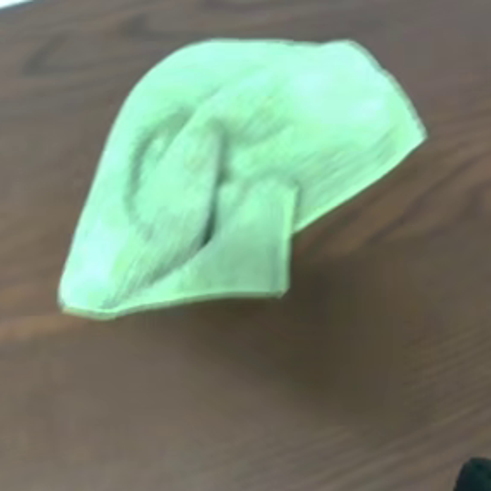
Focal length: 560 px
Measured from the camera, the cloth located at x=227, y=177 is 37.6 centimetres away.
